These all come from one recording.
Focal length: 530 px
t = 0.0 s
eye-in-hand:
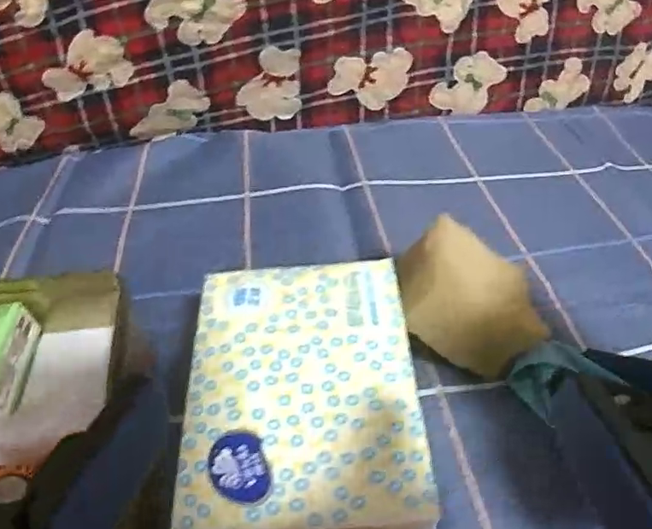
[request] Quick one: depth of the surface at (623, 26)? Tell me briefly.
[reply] About 0.420 meters.
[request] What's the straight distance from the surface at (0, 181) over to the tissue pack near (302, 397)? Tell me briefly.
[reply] I'd say 0.379 meters.
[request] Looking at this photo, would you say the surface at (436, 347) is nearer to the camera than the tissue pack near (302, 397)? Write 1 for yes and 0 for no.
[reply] 0
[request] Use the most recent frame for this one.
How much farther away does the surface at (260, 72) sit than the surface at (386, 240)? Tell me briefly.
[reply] My estimate is 0.077 meters.
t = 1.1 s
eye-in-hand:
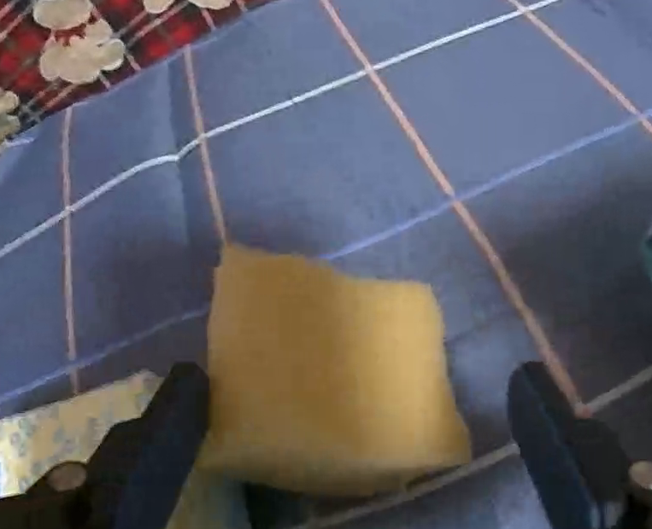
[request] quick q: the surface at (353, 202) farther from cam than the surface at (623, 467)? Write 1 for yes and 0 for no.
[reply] 1
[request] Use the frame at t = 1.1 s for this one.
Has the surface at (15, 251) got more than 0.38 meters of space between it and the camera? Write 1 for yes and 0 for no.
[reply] 0
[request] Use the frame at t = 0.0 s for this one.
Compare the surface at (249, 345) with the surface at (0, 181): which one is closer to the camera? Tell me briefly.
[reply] That's the surface at (249, 345).
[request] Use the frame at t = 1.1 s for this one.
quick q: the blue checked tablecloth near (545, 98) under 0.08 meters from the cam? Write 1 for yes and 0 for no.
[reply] 0
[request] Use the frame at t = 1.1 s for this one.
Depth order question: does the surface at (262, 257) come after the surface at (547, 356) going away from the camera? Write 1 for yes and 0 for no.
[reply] 0
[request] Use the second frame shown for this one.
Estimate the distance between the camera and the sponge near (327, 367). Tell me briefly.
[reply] It's roughly 0.122 meters from the lens.
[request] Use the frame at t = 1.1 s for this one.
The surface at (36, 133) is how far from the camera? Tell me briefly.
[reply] It's roughly 0.301 meters from the lens.
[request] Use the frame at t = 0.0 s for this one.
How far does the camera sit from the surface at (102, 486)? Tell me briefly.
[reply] About 0.083 meters.
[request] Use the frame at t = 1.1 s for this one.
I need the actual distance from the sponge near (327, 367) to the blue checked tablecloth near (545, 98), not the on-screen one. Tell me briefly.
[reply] approx 0.156 meters
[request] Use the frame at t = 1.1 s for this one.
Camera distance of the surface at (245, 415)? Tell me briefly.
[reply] Maybe 0.111 meters.
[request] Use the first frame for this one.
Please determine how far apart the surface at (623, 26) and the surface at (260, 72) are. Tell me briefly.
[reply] ~0.360 meters
